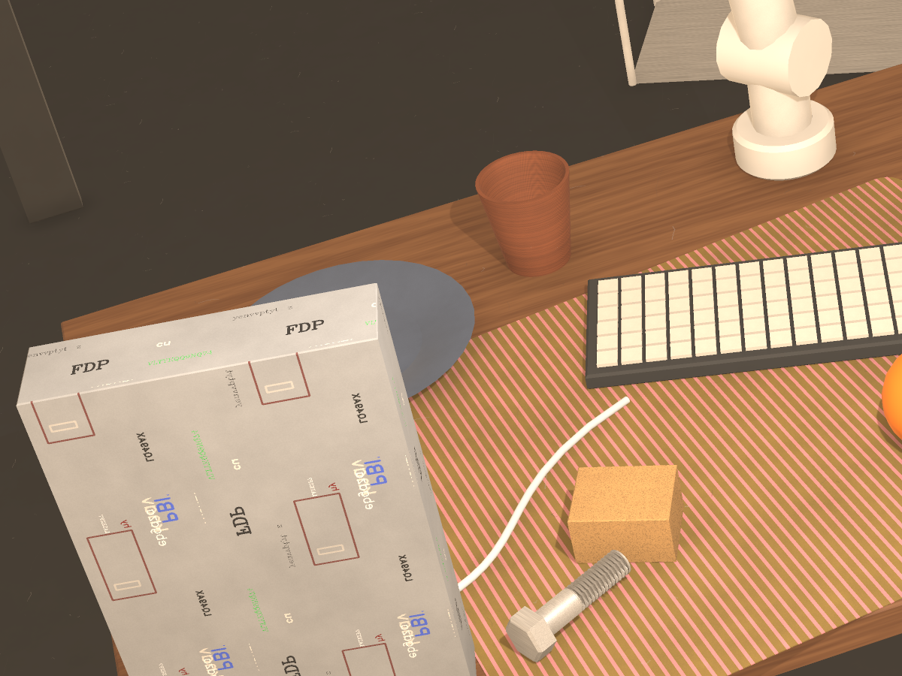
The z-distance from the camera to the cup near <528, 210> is 163 cm.
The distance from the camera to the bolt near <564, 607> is 133 cm.
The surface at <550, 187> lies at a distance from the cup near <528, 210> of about 7 cm.
